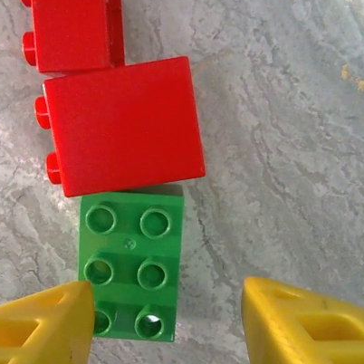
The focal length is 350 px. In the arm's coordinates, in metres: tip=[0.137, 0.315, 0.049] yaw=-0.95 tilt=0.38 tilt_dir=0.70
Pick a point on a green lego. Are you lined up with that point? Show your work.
Green lego: pixel (131, 266)
Going straight down, the gripper lands at: (169, 273)
Gap right in the picture ≈ -0.012 m
Gap up in the picture ≈ 0.002 m
Picture right, in the arm's axes = (cos(yaw), sin(yaw)) = (cos(-0.95), sin(-0.95)) = (0.582, -0.813)
Picture up, in the arm's axes = (-sin(yaw), cos(yaw)) = (0.813, 0.582)
Move = gap right × picture right + gap up × picture up = -0.012 × (0.582, -0.813) + 0.002 × (0.813, 0.582) = (-0.005, 0.011) m
New position = tip + move = (0.137, 0.315) + (-0.005, 0.011) = (0.132, 0.326) m
Distance to move = √((-0.005)² + 0.011²) = 0.012 m
Lined up (within 0.02 m)? 0.012 < 0.02, so yes
